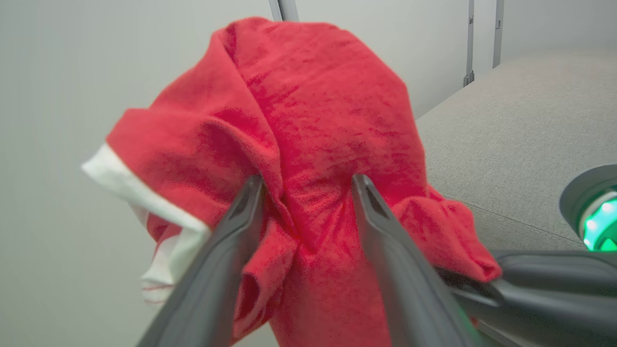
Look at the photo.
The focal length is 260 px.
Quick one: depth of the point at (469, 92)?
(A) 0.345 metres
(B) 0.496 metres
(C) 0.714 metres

C

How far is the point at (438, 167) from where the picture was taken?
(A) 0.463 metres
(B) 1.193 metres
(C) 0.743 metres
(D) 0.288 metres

A

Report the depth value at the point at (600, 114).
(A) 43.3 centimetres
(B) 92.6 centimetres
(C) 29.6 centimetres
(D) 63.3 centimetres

A

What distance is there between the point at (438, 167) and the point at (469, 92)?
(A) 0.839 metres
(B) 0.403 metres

B

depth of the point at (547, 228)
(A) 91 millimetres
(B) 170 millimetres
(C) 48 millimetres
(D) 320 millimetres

D

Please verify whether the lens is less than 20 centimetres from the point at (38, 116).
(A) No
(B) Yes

A

